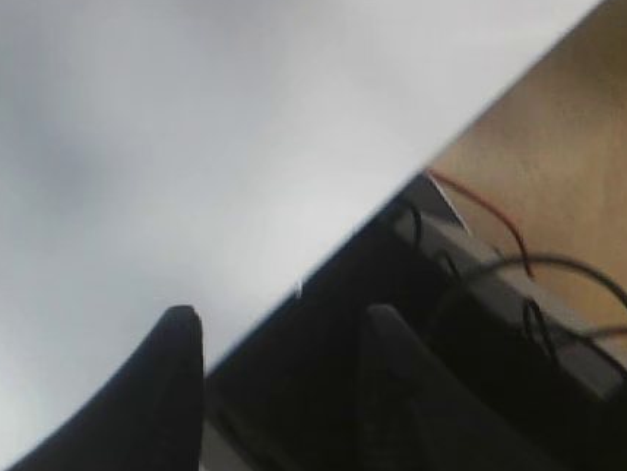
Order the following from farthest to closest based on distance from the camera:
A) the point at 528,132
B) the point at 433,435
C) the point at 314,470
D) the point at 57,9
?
the point at 528,132 > the point at 314,470 > the point at 57,9 > the point at 433,435

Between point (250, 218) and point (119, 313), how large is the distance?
0.055m

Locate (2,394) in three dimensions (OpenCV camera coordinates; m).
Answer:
(-0.099, 0.050, 0.230)

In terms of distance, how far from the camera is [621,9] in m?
1.173

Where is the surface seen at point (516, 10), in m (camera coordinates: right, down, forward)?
(0.080, -0.089, 0.283)

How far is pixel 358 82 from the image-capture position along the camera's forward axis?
0.262 meters

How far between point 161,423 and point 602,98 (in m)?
1.209

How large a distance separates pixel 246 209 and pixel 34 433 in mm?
100

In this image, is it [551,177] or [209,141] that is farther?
[551,177]

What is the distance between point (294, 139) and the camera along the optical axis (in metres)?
0.255

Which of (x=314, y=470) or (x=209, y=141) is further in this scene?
(x=314, y=470)

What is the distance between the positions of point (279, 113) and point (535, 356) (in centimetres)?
43.9

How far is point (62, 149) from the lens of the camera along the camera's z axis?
225mm

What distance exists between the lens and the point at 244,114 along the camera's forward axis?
0.810ft

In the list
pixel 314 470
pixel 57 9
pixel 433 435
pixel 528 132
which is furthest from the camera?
pixel 528 132

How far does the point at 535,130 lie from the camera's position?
1.121 m

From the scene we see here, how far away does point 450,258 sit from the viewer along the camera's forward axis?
75.0cm

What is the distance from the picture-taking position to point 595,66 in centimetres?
116.6

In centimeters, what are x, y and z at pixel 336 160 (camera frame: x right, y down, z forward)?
(0.9, -2.8, 26.3)

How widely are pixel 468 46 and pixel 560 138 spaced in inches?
36.46

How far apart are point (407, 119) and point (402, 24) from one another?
35mm

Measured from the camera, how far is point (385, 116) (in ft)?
0.879

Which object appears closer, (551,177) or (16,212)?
(16,212)
